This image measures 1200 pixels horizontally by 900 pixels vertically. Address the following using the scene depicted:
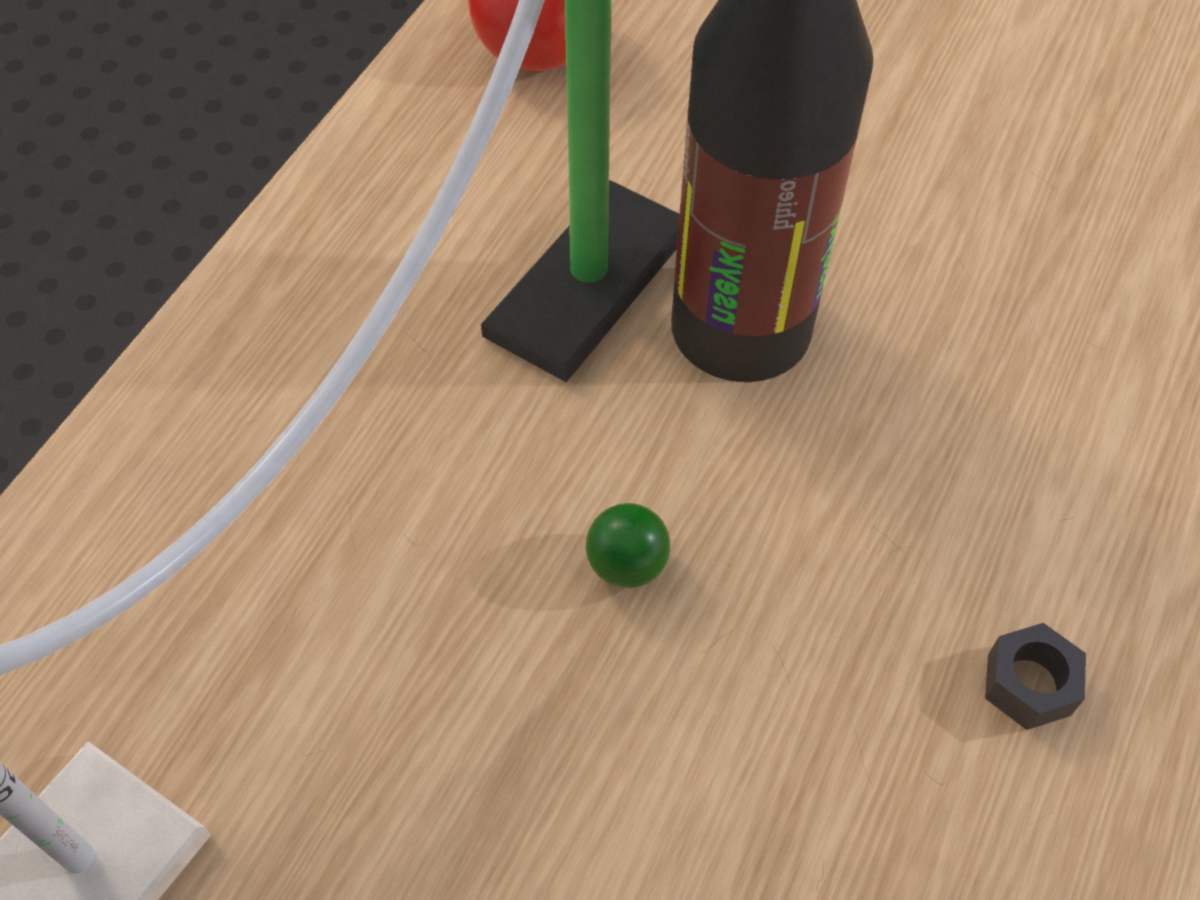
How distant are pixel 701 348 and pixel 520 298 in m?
0.101

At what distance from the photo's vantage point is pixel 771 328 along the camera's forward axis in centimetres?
66.6

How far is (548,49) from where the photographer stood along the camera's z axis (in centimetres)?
78.7

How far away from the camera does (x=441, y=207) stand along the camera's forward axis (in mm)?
550

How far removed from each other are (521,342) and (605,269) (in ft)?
0.207

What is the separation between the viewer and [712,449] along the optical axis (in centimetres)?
68.0

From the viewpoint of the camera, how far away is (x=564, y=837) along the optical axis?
574mm

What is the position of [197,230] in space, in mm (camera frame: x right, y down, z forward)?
(-521, -284, 1740)

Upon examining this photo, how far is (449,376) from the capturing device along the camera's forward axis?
70.4cm

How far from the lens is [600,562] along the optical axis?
61.4cm

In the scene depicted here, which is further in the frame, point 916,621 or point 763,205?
point 916,621

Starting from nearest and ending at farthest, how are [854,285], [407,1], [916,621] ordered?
[916,621], [854,285], [407,1]

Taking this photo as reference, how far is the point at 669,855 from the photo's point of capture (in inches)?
22.45

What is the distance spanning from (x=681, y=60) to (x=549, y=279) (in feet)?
0.670

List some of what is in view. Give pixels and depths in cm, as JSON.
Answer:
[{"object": "nut", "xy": [1051, 658], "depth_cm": 60.8}]

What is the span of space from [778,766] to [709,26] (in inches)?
12.52

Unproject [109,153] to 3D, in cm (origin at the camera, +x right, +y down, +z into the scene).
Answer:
(-66.2, -40.0, 181.3)

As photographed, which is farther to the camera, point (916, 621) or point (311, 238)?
point (311, 238)
